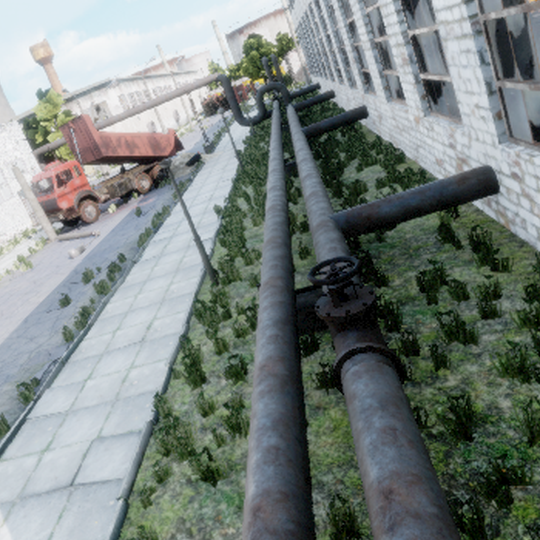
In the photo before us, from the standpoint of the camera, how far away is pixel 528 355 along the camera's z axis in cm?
647

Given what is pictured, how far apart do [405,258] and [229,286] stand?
404cm

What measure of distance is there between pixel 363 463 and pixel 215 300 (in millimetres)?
7110

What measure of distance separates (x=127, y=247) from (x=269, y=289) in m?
12.6

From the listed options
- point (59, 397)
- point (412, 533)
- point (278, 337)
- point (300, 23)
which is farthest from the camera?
point (300, 23)

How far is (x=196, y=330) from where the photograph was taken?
10.4 meters

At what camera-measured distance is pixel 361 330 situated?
20.0 feet

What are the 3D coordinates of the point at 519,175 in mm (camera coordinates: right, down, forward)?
(3917, -1579, 8654)

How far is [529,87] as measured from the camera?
24.6 ft

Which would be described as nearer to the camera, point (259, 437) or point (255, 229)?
point (259, 437)

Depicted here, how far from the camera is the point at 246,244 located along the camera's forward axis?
14470 mm

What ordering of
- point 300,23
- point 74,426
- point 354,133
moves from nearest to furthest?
point 74,426
point 354,133
point 300,23

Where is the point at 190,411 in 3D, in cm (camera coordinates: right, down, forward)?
(-131, 221, 795)

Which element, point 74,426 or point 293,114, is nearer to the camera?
point 74,426

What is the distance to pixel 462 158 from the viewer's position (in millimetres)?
11312

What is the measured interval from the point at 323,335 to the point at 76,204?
2132 cm

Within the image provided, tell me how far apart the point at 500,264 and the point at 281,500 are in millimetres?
5934

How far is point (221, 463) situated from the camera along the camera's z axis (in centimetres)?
671

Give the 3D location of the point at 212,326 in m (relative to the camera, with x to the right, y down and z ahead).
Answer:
(-1.21, 1.10, 9.94)

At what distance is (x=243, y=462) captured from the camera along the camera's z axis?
6625 millimetres

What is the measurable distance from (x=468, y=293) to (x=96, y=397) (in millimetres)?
6704

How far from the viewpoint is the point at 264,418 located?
17.0 ft

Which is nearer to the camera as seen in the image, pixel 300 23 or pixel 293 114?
pixel 293 114
